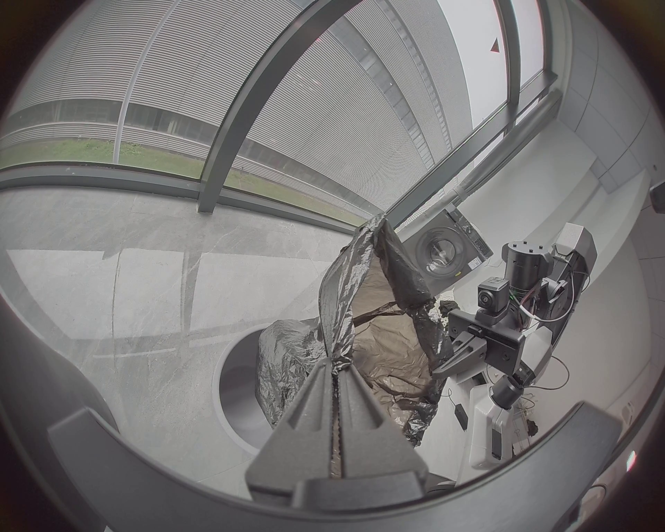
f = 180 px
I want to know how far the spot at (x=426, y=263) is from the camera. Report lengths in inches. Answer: Approx. 59.6 in.
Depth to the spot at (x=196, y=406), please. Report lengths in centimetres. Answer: Approx. 28.0 cm.
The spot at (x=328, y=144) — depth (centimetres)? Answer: Approx. 79.2 cm.
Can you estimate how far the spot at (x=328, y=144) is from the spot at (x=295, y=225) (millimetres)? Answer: Approx. 486 mm.
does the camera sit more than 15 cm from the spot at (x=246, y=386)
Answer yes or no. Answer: Yes.
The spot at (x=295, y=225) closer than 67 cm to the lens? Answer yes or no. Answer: No.
